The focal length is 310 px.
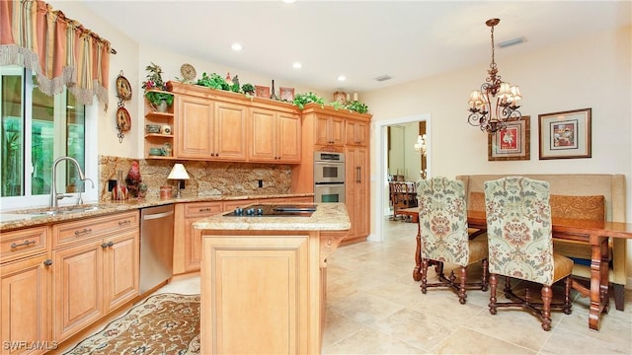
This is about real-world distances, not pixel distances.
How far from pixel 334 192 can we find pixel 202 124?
217cm

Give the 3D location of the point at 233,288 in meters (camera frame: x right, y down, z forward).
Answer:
(-0.46, 0.62, 1.73)

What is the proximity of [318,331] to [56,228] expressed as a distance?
5.66ft

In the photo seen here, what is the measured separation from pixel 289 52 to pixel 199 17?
1156 mm

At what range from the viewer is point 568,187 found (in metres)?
3.38

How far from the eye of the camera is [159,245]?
3.02 metres

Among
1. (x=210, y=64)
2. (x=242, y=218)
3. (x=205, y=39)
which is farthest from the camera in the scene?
(x=210, y=64)

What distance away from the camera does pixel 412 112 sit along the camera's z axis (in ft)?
16.3

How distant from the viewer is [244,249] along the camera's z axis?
172 centimetres

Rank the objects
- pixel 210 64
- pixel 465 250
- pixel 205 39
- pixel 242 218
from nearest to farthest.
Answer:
pixel 242 218 < pixel 465 250 < pixel 205 39 < pixel 210 64

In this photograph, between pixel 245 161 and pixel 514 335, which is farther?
pixel 245 161

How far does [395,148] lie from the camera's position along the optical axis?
10094mm

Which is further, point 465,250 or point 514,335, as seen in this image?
point 465,250

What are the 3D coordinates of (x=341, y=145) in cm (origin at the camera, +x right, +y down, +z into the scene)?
(41, -52, 500)

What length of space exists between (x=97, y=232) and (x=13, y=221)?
604 millimetres

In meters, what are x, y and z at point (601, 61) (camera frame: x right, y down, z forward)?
(3.06, -1.24, 3.30)

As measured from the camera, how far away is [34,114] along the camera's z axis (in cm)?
246

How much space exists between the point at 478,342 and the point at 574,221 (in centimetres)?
150

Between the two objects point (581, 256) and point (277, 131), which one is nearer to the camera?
point (581, 256)

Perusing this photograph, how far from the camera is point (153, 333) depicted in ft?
7.31

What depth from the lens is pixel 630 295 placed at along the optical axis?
2.96 meters

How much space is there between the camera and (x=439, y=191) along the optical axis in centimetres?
286

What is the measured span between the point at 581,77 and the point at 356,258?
3391mm
